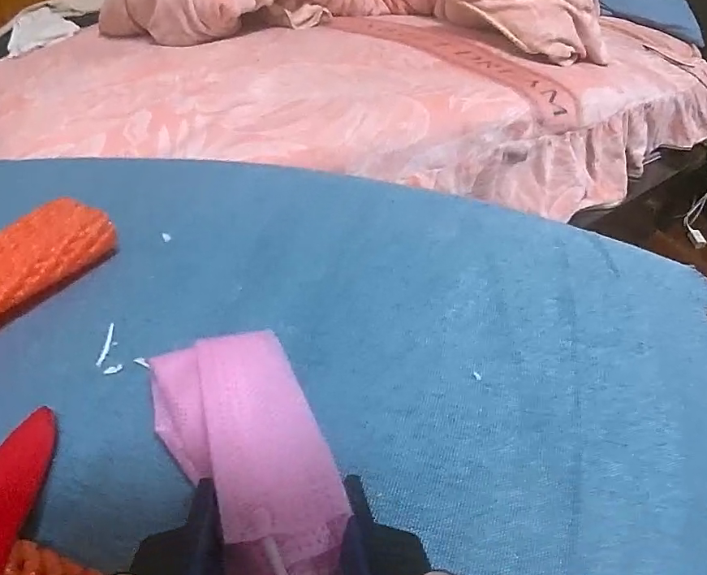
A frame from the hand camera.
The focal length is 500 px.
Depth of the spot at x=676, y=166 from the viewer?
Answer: Its depth is about 99.9 cm.
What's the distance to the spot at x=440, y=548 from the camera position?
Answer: Around 11.2 cm.
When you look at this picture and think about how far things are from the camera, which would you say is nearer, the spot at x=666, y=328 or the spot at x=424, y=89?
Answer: Going with the spot at x=666, y=328.
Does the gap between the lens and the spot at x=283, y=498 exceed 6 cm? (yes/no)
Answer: yes
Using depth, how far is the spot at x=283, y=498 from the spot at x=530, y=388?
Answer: That's roughly 9.3 cm.
